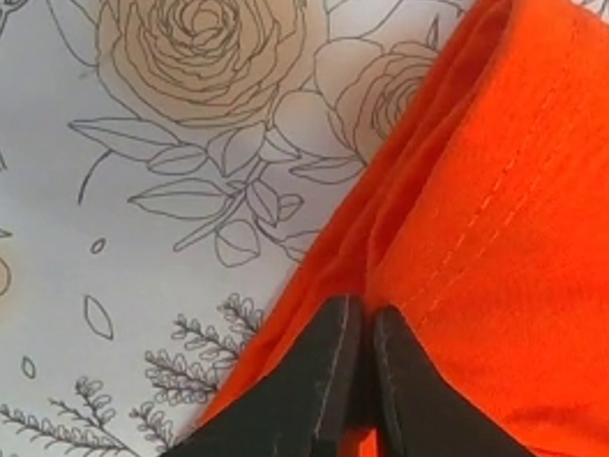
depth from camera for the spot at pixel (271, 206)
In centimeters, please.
17.2
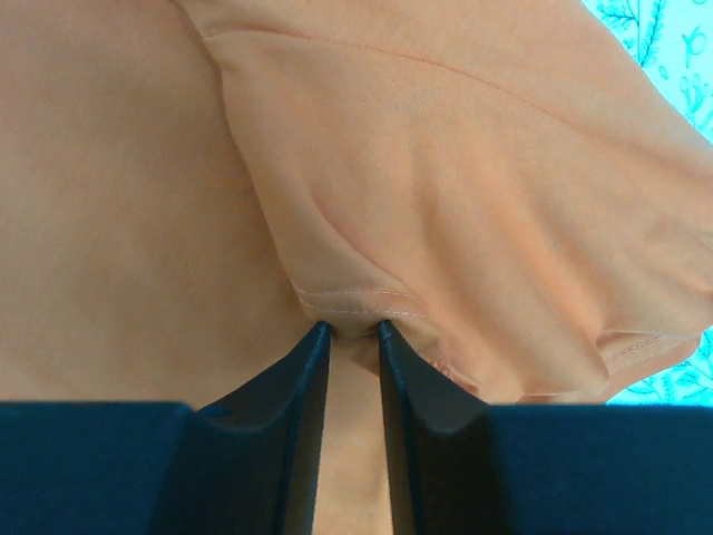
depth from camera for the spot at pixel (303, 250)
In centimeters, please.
13.2
